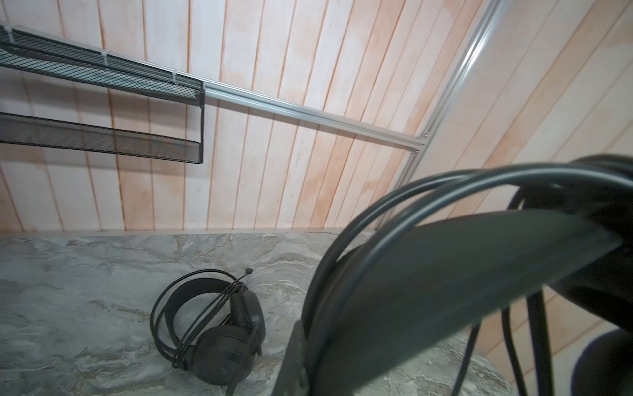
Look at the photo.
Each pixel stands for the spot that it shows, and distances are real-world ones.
Q: how far pixel (110, 334) from pixel (410, 53)
A: around 94.4 centimetres
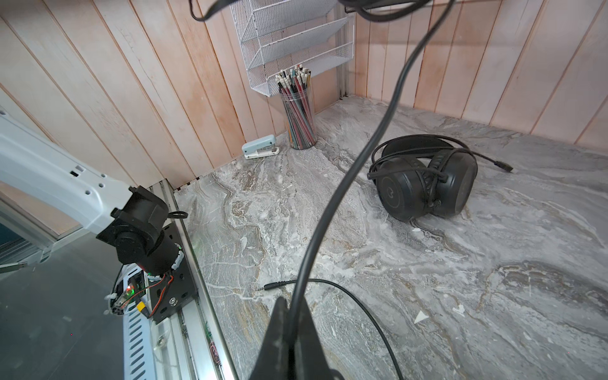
Q: how far pixel (405, 19) from pixel (174, 302)
A: around 84.0 centimetres
